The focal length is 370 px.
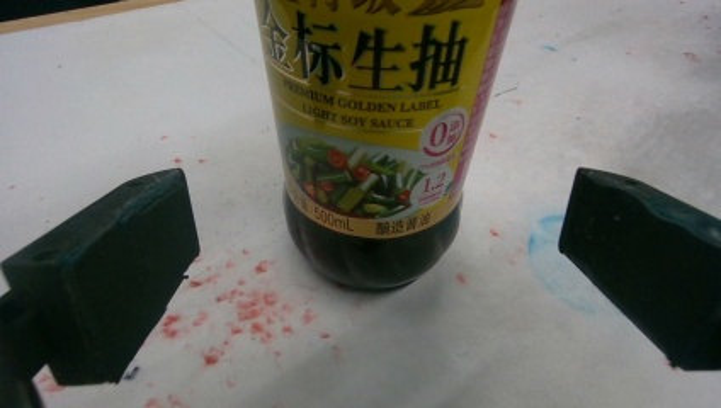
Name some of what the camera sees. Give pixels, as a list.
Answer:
- bottle (374, 145)

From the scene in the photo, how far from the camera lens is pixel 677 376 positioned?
169 mm
